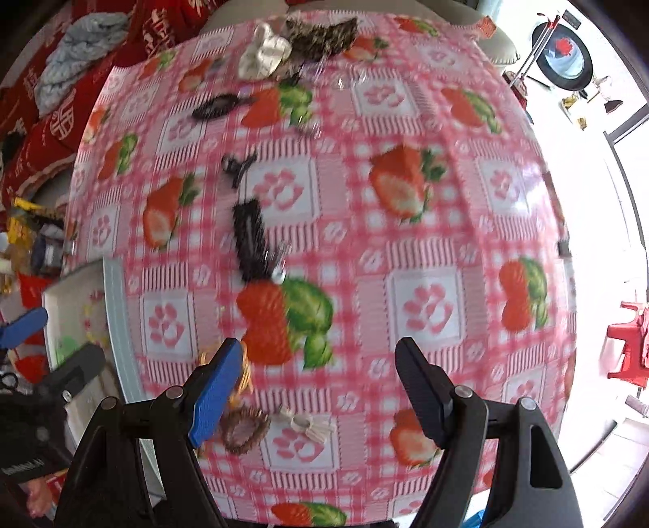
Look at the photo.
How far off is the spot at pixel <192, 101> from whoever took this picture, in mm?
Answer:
approximately 252 mm
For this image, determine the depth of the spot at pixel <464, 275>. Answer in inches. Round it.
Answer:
approximately 8 in
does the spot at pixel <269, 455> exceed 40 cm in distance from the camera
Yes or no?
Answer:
no
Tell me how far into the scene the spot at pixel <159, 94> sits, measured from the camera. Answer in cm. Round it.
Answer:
approximately 27 cm
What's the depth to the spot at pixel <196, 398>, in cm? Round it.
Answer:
approximately 7 cm
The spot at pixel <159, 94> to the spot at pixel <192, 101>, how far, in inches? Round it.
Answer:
approximately 4 in
